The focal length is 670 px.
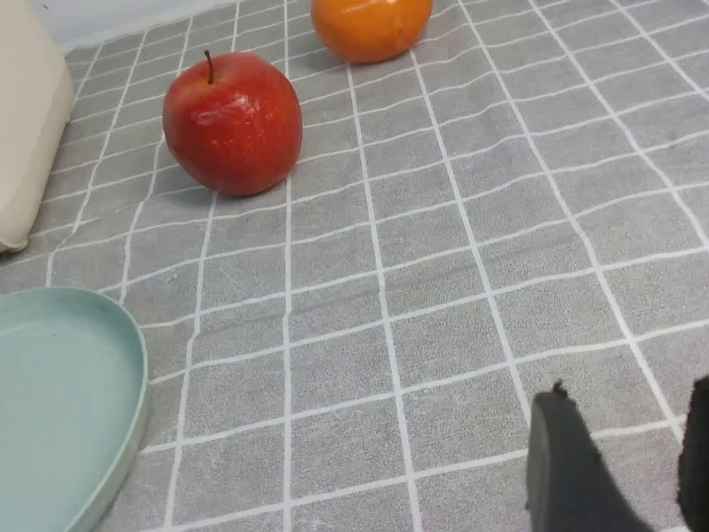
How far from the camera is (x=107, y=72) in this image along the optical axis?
0.633 metres

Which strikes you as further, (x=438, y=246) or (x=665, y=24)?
(x=665, y=24)

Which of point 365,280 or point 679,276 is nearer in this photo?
point 679,276

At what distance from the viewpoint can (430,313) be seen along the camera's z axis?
11.96 inches

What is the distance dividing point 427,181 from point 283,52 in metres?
0.241

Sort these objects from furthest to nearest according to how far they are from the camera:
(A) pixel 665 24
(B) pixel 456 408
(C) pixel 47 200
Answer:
(C) pixel 47 200
(A) pixel 665 24
(B) pixel 456 408

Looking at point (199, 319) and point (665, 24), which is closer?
point (199, 319)

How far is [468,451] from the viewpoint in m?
0.249

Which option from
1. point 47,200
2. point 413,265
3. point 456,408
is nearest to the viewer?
point 456,408

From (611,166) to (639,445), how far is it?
0.537 feet

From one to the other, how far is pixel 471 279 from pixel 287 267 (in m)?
0.100

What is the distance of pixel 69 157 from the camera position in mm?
524

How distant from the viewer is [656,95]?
37.8 cm

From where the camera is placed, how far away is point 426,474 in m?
0.246

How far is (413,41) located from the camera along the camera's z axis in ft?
1.610

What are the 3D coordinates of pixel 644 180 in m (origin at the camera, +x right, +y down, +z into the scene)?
(0.143, -0.042, 0.331)

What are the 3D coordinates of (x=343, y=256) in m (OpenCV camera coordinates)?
(-0.006, -0.005, 0.350)

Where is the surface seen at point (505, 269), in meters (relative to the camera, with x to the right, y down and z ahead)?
(0.071, 0.002, 0.312)

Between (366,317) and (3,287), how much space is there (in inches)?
9.37

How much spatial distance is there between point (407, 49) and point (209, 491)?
1.166ft

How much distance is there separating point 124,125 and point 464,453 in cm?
40.7

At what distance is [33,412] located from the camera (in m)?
0.319

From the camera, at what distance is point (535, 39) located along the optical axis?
1.519 feet
